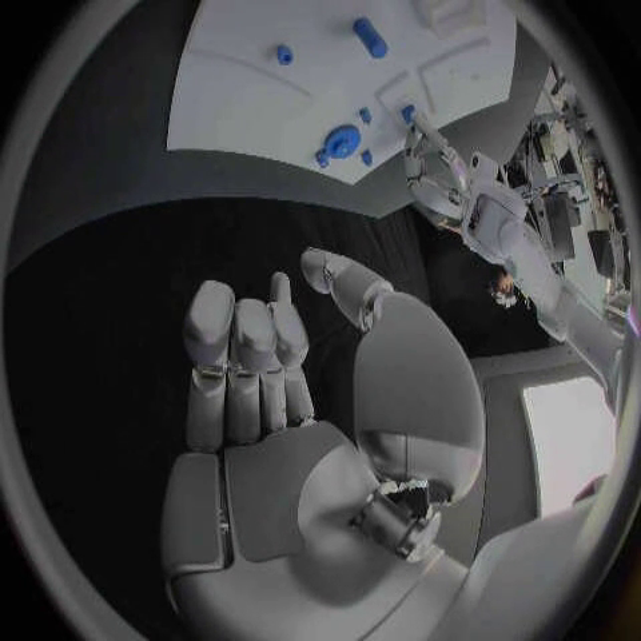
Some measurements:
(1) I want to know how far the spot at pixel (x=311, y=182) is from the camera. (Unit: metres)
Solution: 0.349 metres.
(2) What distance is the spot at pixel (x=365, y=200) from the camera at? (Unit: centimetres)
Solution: 55.1 centimetres.
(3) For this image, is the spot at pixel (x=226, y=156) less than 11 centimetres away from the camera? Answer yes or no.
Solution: No.
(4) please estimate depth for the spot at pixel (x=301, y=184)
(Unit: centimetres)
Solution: 34.8 centimetres.
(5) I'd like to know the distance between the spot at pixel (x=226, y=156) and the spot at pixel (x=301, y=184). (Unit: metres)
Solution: 0.185 metres.
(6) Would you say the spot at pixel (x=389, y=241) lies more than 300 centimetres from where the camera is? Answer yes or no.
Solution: No.
